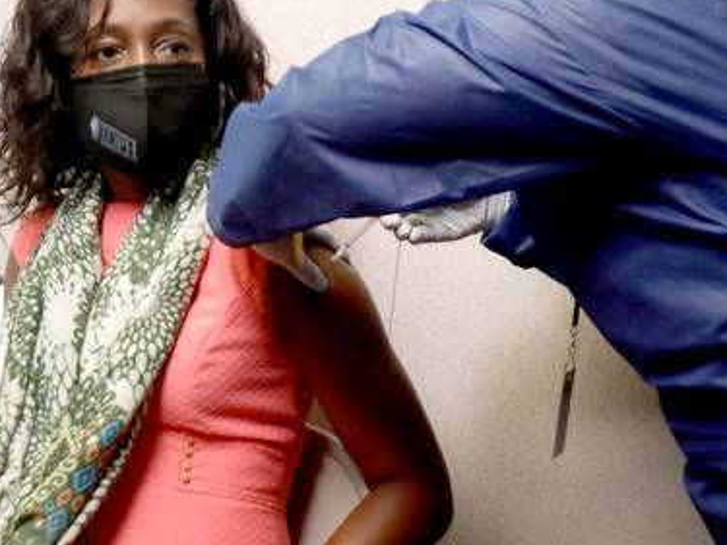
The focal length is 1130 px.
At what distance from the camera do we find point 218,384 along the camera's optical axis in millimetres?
1126

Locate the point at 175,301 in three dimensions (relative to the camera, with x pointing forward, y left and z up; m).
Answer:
(1.14, 0.19, -0.03)

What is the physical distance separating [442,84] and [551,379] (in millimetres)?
716

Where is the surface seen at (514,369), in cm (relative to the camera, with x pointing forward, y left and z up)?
(144, -19, -12)

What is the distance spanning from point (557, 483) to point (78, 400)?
624mm

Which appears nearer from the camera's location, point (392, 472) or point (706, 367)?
point (706, 367)

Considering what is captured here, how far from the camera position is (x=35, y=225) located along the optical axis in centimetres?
136

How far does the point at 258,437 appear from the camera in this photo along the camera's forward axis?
1153mm

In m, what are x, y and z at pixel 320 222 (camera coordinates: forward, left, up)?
(0.86, 0.03, 0.04)

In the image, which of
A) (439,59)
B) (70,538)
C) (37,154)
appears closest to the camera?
(439,59)

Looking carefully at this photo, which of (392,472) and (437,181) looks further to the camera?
(392,472)

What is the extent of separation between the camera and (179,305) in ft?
3.73

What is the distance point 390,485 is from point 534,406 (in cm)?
34

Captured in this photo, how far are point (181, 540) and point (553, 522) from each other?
0.53 m

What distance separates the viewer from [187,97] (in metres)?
1.19

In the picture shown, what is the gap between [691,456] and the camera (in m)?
0.88

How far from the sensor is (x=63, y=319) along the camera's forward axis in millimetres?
1186

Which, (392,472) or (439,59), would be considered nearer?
(439,59)

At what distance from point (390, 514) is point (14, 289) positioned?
52 cm

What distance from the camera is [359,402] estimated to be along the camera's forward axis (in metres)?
1.14

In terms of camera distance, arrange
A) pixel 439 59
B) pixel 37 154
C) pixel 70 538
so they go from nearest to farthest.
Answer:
pixel 439 59
pixel 70 538
pixel 37 154

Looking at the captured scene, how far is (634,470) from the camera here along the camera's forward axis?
1.37 meters

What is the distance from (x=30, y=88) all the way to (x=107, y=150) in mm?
175
